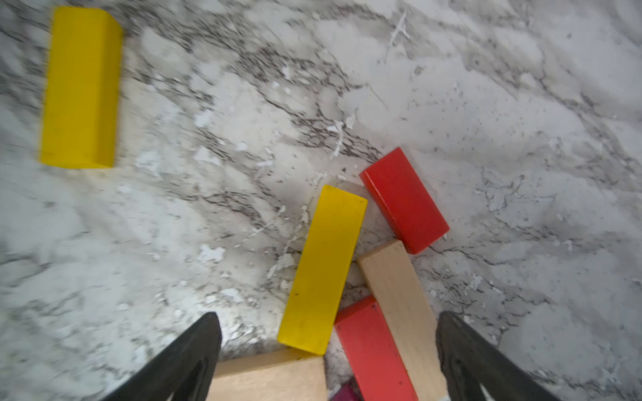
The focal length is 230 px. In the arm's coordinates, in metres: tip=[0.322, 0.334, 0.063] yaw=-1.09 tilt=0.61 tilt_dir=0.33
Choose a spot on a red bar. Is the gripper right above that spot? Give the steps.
Red bar: at (372, 351)
Where the gripper would land: (316, 299)
Gap right in the image ≈ 0.034 m
Gap up in the image ≈ -0.029 m
Image right, in the arm's axes = (cos(yaw), sin(yaw)) = (cos(-1.09), sin(-1.09)) = (0.462, -0.887)
Image up, in the arm's axes = (-sin(yaw), cos(yaw)) = (0.887, 0.462)
Move = gap right × image right + gap up × image up = 0.034 × (0.462, -0.887) + (-0.029) × (0.887, 0.462) = (-0.010, -0.044) m
Target = tip + move = (0.322, 0.334) + (-0.010, -0.044) = (0.312, 0.290) m
Distance to move = √((-0.010)² + (-0.044)²) = 0.045 m
Lined up (within 0.02 m)? 0.045 ≥ 0.02, so no
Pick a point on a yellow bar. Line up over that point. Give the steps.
Yellow bar: at (322, 268)
Where the gripper would land: (316, 299)
Gap right in the image ≈ 0.003 m
Gap up in the image ≈ 0.016 m
Image right, in the arm's axes = (cos(yaw), sin(yaw)) = (cos(-1.09), sin(-1.09)) = (0.462, -0.887)
Image up, in the arm's axes = (-sin(yaw), cos(yaw)) = (0.887, 0.462)
Move = gap right × image right + gap up × image up = 0.003 × (0.462, -0.887) + 0.016 × (0.887, 0.462) = (0.016, 0.005) m
Target = tip + move = (0.322, 0.334) + (0.016, 0.005) = (0.338, 0.339) m
Distance to move = √(0.016² + 0.005²) = 0.017 m
Already lined up (within 0.02 m)? 0.017 < 0.02, so yes
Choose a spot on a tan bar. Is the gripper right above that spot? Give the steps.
Tan bar: at (399, 305)
Where the gripper would land: (316, 299)
Gap right in the image ≈ 0.050 m
Gap up in the image ≈ -0.005 m
Image right, in the arm's axes = (cos(yaw), sin(yaw)) = (cos(-1.09), sin(-1.09)) = (0.462, -0.887)
Image up, in the arm's axes = (-sin(yaw), cos(yaw)) = (0.887, 0.462)
Move = gap right × image right + gap up × image up = 0.050 × (0.462, -0.887) + (-0.005) × (0.887, 0.462) = (0.019, -0.047) m
Target = tip + move = (0.322, 0.334) + (0.019, -0.047) = (0.341, 0.287) m
Distance to move = √(0.019² + (-0.047)²) = 0.051 m
Lined up (within 0.02 m)? 0.051 ≥ 0.02, so no
